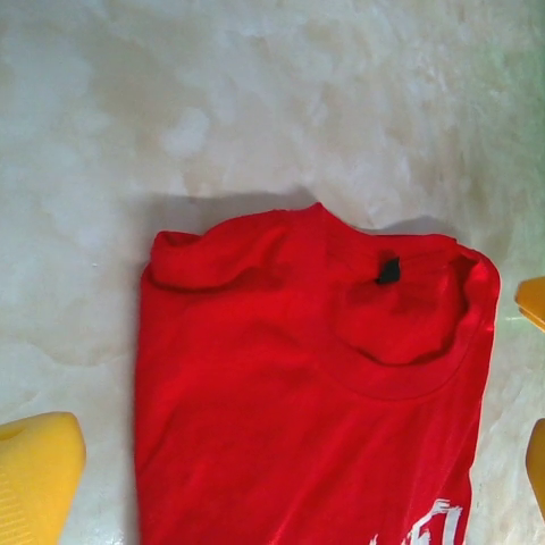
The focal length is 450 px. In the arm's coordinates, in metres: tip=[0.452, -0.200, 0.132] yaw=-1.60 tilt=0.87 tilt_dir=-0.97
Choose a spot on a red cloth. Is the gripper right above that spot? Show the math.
Red cloth: pixel (310, 392)
Where the gripper would land: (108, 363)
Error right in the image ≈ 0.091 m
Error up in the image ≈ -0.022 m
Image right, in the arm's axes = (cos(yaw), sin(yaw)) = (cos(-1.60), sin(-1.60)) = (-0.029, -1.000)
Image up, in the arm's axes = (-sin(yaw), cos(yaw)) = (1.000, -0.029)
Move = error right × image right + error up × image up = 0.091 × (-0.029, -1.000) + (-0.022) × (1.000, -0.029) = (-0.025, -0.090) m
Target = tip + move = (0.452, -0.200) + (-0.025, -0.090) = (0.427, -0.290) m
Distance to move = √((-0.025)² + (-0.090)²) = 0.093 m
Lined up (within 0.02 m)? 0.093 ≥ 0.02, so no
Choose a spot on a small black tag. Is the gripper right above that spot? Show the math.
Small black tag: pixel (391, 273)
Where the gripper would land: (108, 363)
Error right in the image ≈ 0.157 m
Error up in the image ≈ 0.039 m
Image right, in the arm's axes = (cos(yaw), sin(yaw)) = (cos(-1.60), sin(-1.60)) = (-0.029, -1.000)
Image up, in the arm's axes = (-sin(yaw), cos(yaw)) = (1.000, -0.029)
Move = error right × image right + error up × image up = 0.157 × (-0.029, -1.000) + 0.039 × (1.000, -0.029) = (0.034, -0.158) m
Target = tip + move = (0.452, -0.200) + (0.034, -0.158) = (0.486, -0.358) m
Distance to move = √(0.034² + (-0.158)²) = 0.162 m
Lined up (within 0.02 m)? 0.162 ≥ 0.02, so no
